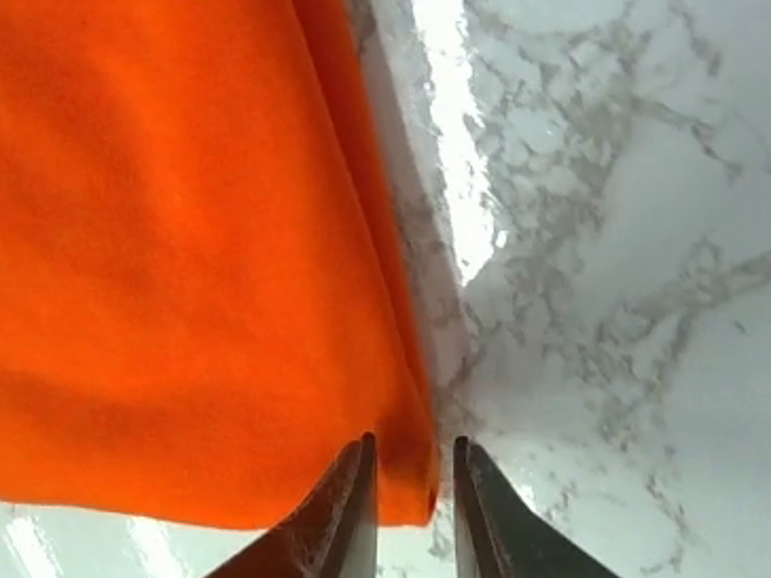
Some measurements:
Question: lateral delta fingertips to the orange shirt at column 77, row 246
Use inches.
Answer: 2.6 to the left

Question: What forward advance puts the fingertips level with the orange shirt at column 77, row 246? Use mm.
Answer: 42

